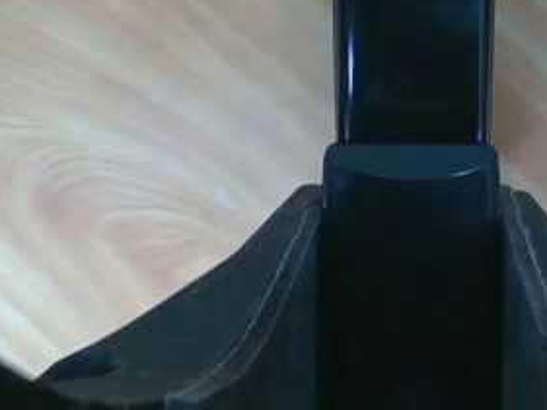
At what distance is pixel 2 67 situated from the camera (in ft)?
0.77

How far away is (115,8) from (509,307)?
0.477 feet

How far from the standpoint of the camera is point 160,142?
0.23 m

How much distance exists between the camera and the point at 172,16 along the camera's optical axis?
21.6 cm

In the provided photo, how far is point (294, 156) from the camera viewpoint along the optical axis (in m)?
0.22

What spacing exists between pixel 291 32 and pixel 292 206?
0.09 meters

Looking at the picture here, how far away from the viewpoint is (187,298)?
10.0 centimetres

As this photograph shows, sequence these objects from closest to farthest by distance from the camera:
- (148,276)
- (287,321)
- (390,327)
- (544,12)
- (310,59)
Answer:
(287,321)
(390,327)
(544,12)
(310,59)
(148,276)

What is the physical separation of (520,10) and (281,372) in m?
0.12

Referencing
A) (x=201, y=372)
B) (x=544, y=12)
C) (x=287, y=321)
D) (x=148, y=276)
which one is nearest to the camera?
(x=201, y=372)

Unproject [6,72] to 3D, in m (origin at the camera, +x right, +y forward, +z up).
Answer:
(-0.070, 0.235, 0.036)

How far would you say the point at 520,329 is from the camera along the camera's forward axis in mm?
99

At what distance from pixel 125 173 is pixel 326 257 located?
12.0 cm

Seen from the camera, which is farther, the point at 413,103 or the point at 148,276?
the point at 148,276

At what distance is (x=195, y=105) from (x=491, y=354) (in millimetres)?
121

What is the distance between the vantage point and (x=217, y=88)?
0.22 metres

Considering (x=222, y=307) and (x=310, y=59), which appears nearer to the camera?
(x=222, y=307)

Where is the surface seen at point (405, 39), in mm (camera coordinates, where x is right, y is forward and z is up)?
(19, 120, 24)

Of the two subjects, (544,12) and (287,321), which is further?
(544,12)

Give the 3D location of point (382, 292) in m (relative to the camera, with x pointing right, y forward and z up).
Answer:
(0.016, 0.124, -0.013)

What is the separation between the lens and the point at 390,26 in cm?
11.9

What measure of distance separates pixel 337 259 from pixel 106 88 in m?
0.12

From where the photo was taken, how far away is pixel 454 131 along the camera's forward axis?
0.12 metres
